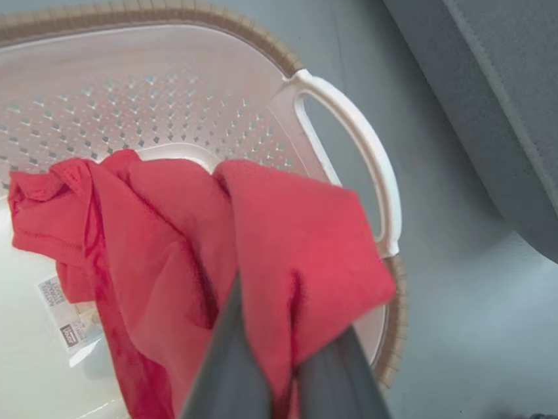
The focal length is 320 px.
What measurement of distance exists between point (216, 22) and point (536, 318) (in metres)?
0.538

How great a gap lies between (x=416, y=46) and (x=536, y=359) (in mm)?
444

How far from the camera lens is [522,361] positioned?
41.2 centimetres

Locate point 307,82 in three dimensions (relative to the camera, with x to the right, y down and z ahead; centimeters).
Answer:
(1.5, -6.8, 16.9)

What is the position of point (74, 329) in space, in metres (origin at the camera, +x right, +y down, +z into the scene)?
(-0.162, 0.095, 0.258)

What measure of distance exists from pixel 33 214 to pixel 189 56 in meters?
0.171

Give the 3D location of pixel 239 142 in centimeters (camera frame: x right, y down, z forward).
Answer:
(-3.0, -5.1, 24.3)

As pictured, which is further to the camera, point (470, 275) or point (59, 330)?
point (470, 275)

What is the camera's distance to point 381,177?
151 mm

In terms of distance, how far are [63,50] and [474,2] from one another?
313mm

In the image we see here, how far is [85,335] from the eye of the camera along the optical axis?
260 millimetres

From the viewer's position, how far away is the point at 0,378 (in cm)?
23.6

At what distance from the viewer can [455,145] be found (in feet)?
1.403

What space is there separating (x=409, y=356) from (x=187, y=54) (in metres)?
0.369

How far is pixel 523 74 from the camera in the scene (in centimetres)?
25.2

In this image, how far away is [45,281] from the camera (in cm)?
25.7

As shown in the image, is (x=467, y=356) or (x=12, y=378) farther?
(x=467, y=356)

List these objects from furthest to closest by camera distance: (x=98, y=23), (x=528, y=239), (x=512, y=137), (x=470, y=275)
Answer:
(x=470, y=275) → (x=528, y=239) → (x=512, y=137) → (x=98, y=23)

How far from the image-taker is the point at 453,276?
1.297 ft

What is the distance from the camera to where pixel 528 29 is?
0.769 feet

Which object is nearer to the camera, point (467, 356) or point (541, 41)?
point (541, 41)

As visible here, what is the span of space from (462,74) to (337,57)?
0.502 feet

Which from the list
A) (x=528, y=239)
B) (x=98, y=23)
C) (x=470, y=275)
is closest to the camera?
(x=98, y=23)
